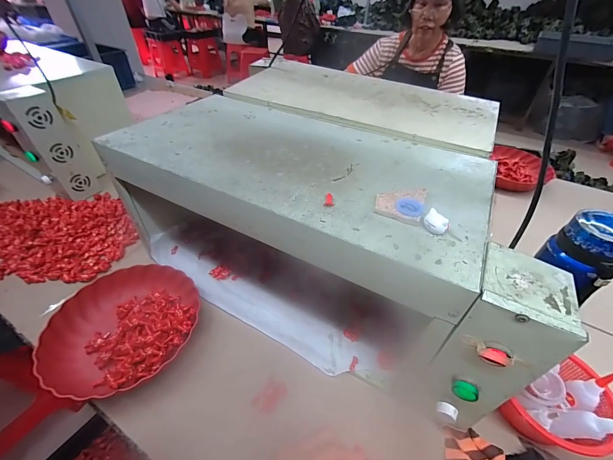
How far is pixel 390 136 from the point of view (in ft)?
1.684

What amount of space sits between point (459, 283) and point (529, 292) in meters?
0.064

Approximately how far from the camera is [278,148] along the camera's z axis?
0.451 m

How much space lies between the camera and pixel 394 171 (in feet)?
1.375

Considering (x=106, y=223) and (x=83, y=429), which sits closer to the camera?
(x=106, y=223)

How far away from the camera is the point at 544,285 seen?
0.271 m

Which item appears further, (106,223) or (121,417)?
(106,223)

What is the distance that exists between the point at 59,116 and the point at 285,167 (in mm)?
651

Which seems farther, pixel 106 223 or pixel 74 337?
pixel 106 223

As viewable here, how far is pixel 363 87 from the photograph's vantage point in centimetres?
69.7

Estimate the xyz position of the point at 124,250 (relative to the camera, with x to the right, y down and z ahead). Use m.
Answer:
(-0.424, 0.049, 0.662)

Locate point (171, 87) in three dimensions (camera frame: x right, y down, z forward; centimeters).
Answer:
(-68.7, -73.0, 144.9)

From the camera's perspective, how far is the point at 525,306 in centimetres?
25.4

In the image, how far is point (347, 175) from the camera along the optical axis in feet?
1.326

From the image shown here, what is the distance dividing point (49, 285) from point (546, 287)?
826 millimetres

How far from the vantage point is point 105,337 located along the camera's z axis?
50.1cm

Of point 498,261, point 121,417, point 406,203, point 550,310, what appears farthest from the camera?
point 121,417

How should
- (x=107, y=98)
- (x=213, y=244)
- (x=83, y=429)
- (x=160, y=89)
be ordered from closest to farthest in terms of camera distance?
(x=213, y=244), (x=107, y=98), (x=83, y=429), (x=160, y=89)

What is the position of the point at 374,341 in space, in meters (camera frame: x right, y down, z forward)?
(0.122, 0.199, 0.506)

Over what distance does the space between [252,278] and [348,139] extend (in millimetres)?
332

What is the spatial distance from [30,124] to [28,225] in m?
0.233

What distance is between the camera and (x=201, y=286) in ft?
1.864

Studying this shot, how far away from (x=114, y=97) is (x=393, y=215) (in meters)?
0.891
